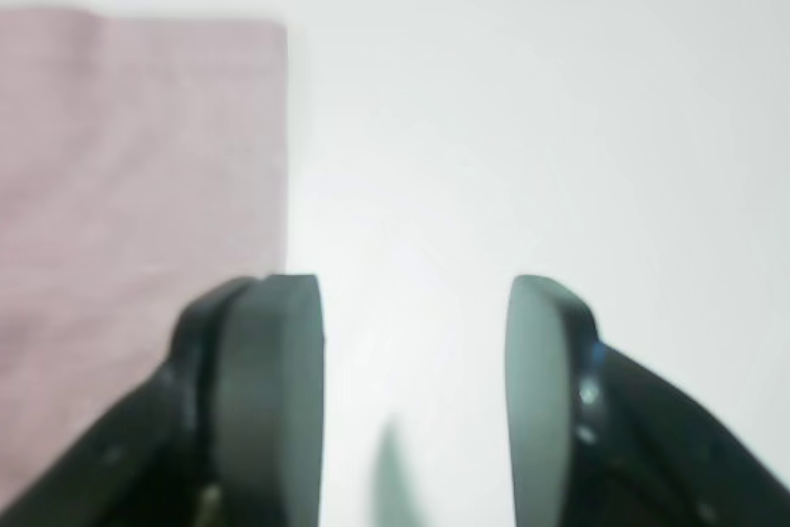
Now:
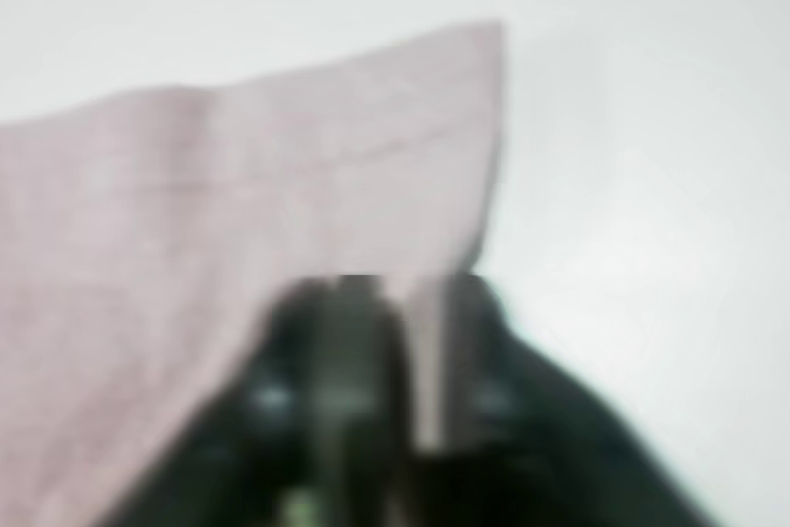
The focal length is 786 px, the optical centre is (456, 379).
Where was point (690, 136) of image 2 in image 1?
[384, 115]
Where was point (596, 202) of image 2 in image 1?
[336, 140]
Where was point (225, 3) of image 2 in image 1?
[137, 0]
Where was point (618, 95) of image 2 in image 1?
[351, 89]
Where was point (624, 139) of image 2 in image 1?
[352, 111]
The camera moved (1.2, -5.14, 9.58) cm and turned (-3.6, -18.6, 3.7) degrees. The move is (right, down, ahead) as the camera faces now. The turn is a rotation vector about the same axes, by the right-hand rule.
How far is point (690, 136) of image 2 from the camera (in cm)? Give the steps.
Same point in image 1: (384, 115)
Lens distortion: small
With the camera's turn undone = (384, 115) rotated by (3.6, 18.6, -3.7) degrees = (624, 49)
Shift in y = 49 - 136 = -87 px
Pixels from centre = 49 - 379 = -330 px
Depth = (focal length * move down - pixels from centre * move ahead) / shift = (786 * (-5.14) - (-330) * 9.58) / (-87) = (-4040.04 - (-3161.4)) / (-87) = -878.64 / (-87) = 10.1 cm
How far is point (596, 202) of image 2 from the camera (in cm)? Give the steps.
Same point in image 1: (336, 140)
Lens distortion: small
With the camera's turn undone = (336, 140) rotated by (3.6, 18.6, -3.7) degrees = (576, 85)
Shift in y = 85 - 202 = -117 px
Pixels from centre = 85 - 379 = -294 px
Depth = (focal length * move down - pixels from centre * move ahead) / shift = (786 * (-5.14) - (-294) * 9.58) / (-117) = (-4040.04 - (-2816.52)) / (-117) = -1223.52 / (-117) = 10.5 cm
